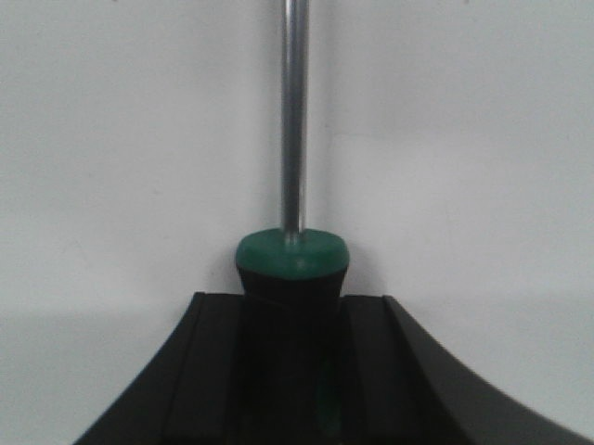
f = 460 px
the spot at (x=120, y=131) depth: 0.119 metres
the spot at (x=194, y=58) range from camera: 0.114 metres
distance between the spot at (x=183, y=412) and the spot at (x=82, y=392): 0.084 metres
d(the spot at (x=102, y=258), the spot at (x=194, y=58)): 0.059 metres
